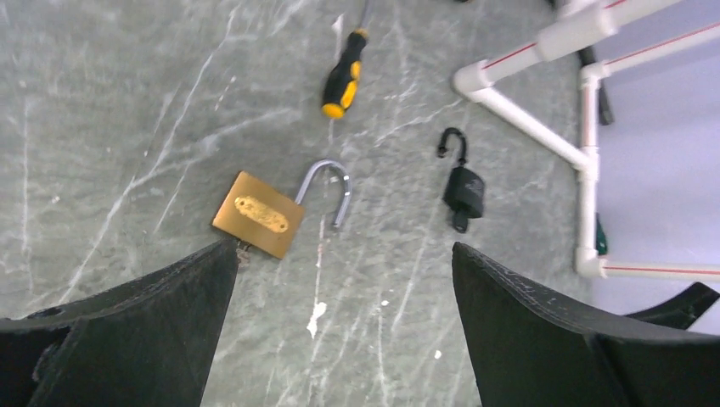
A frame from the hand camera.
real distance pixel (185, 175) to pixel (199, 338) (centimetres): 20.1
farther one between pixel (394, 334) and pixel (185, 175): pixel (394, 334)
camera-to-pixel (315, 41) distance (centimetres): 36.4
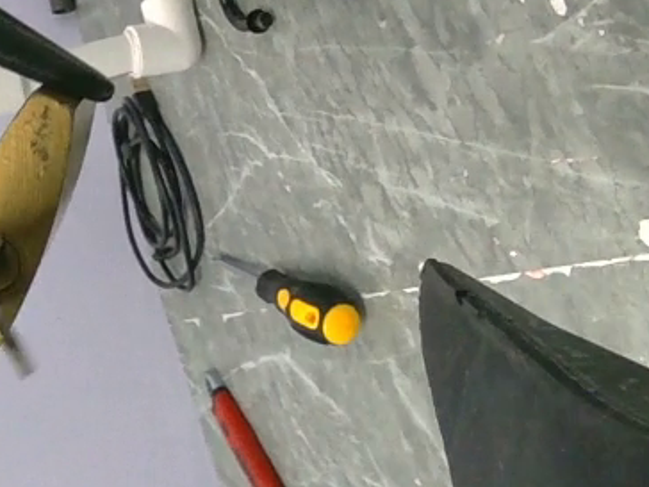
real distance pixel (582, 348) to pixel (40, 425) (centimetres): 67.3
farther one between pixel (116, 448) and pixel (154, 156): pixel (116, 448)
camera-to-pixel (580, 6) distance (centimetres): 24.5
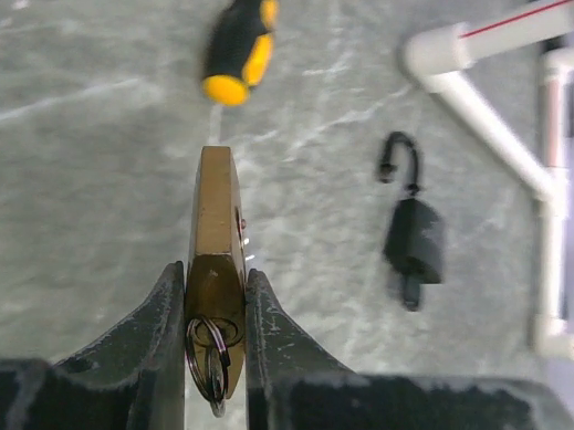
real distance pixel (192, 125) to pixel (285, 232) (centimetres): 8.6
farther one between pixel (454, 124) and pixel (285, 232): pixel (454, 124)
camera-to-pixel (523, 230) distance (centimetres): 60.6
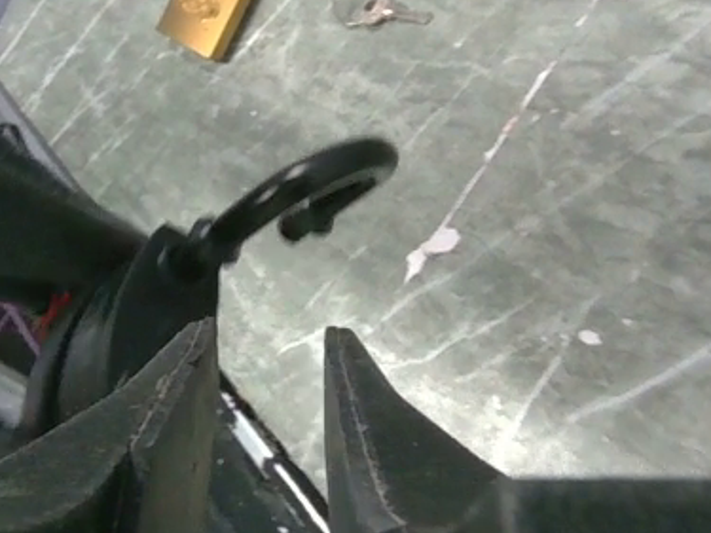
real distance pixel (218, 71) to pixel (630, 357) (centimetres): 29.9
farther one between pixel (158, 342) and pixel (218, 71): pixel (218, 71)
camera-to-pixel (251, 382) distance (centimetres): 42.4
